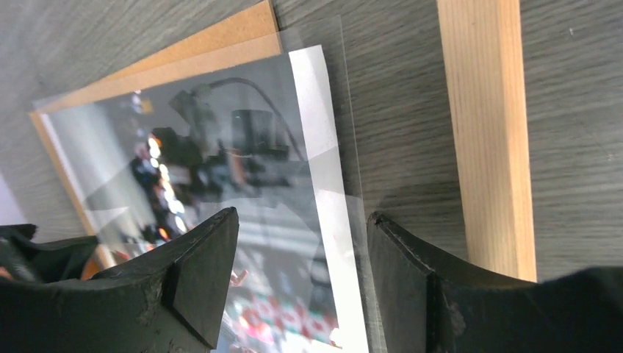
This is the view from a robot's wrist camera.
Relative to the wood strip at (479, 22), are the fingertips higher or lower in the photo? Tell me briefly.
In the photo, the fingertips appear lower than the wood strip at (479, 22).
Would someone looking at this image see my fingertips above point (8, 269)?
Yes.
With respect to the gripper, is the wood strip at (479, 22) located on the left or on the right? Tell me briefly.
Hmm, right.
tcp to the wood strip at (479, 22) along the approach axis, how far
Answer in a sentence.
It's 19 mm.
